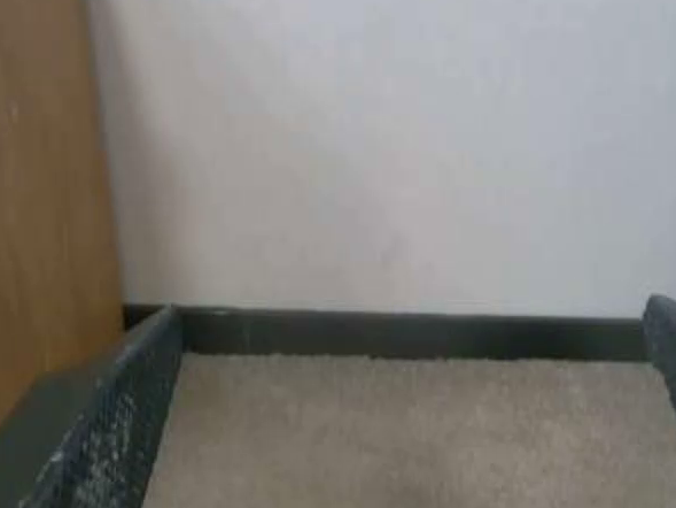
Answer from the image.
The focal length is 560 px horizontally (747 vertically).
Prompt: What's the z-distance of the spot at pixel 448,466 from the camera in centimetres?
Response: 63.7

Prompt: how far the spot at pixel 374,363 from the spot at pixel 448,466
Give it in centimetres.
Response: 16.7

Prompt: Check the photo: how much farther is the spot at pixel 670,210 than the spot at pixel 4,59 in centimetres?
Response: 24.9

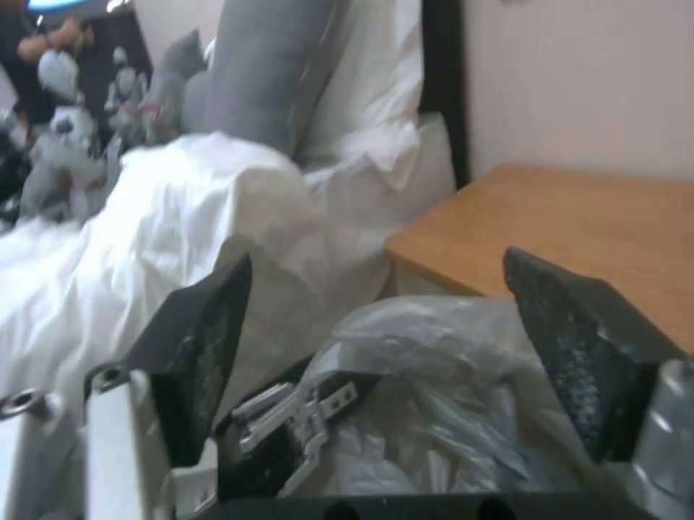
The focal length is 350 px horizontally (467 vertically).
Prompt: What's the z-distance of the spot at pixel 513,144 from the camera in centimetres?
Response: 70.2

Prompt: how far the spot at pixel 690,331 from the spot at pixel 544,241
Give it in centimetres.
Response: 18.1

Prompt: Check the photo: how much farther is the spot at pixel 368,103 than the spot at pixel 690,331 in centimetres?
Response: 38.8

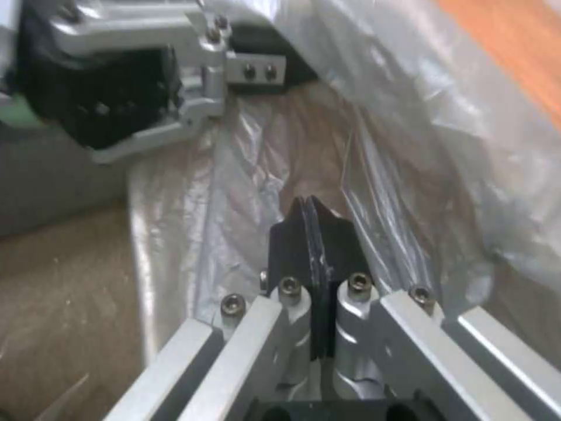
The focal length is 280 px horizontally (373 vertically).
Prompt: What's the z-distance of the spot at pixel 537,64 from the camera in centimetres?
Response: 33.9

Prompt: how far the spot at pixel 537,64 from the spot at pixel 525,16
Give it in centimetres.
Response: 9.5

